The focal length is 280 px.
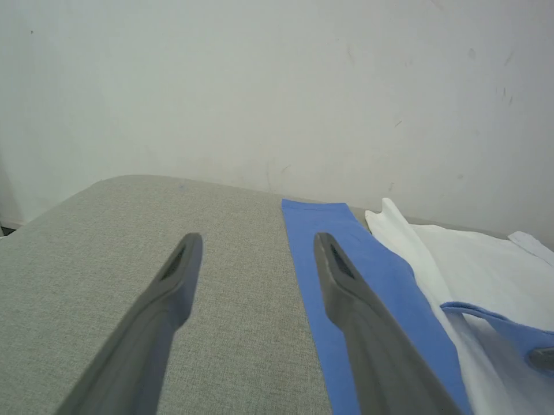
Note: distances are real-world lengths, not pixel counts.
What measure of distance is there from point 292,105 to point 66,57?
0.50 meters

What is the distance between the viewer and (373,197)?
2.079 ft

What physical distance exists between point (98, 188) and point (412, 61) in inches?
22.85

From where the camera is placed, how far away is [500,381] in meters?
0.21

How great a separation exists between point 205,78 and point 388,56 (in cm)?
34.5

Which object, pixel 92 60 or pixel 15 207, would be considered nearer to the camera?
pixel 92 60

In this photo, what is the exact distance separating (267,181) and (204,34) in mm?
321

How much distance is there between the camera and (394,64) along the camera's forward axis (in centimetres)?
50.0

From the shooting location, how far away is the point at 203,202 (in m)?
0.42

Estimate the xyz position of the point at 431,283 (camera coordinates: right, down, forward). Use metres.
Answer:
(0.156, 0.077, 0.291)

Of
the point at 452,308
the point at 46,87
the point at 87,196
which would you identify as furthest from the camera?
the point at 46,87

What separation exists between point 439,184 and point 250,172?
15.90 inches

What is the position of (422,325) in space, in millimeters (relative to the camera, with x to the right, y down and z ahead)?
(120, 98, 238)

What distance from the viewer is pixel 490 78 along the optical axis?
1.602ft

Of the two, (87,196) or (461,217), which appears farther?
(461,217)

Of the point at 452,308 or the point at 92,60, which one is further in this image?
the point at 92,60

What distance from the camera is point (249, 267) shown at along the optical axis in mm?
298

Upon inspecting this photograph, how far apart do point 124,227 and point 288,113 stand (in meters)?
0.38

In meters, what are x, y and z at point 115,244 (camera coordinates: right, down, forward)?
(-0.184, 0.042, 0.315)

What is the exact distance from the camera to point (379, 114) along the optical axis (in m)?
0.55

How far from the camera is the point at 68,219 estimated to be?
1.187 feet

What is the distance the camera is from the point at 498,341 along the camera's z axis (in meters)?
0.24

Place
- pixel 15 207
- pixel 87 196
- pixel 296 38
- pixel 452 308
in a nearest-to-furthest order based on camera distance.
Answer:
pixel 452 308 → pixel 87 196 → pixel 296 38 → pixel 15 207
